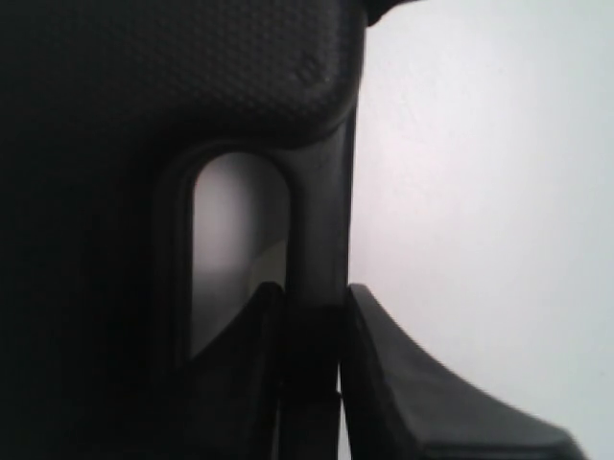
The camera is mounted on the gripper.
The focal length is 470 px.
<question>Give me the depth of pixel (587, 107).</question>
<answer>Roughly 14.3 centimeters.</answer>
<question>How far apart, point to point, are the handle located at (320, 231) and pixel (223, 65)?</question>
<answer>Close to 3.9 centimeters.</answer>
<question>Report the depth value at the handle located at (320, 231).</question>
<answer>10.1 centimeters or so.</answer>
<question>which of pixel (122, 259) and pixel (597, 246) does the camera see from farther away</question>
<answer>The more distant is pixel (597, 246).</answer>
